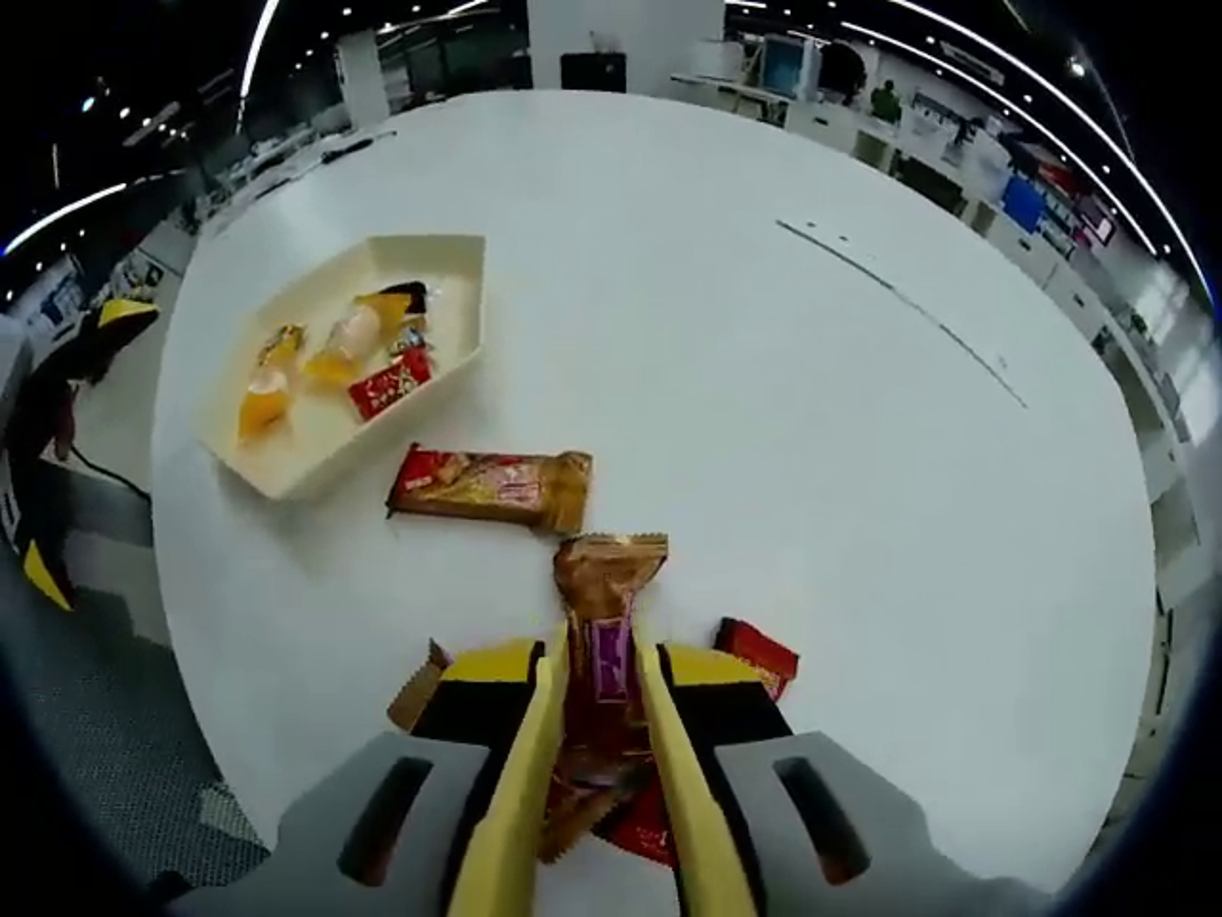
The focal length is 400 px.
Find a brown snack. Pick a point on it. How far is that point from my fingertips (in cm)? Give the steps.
Where the fingertips would meet: at (637, 631), depth ≈ 12.8 cm
Brown snack: at (537, 491), depth ≈ 15.5 cm
Forward = object depth - fingertip depth = 15.5 - 12.8 = 2.7 cm
Right of the fingertips ≈ -3.7 cm
Down from the fingertips ≈ -4.5 cm
Distance = sqrt(forward^2 + right^2 + down^2) = sqrt(2.7^2 + (-3.7)^2 + (-4.5)^2) = 6.4 cm
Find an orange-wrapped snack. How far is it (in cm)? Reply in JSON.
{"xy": [371, 319], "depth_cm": 19.4}
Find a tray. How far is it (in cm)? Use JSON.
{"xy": [291, 463], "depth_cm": 17.3}
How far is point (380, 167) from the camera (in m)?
0.468
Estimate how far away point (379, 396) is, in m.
0.172
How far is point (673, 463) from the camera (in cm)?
17.6
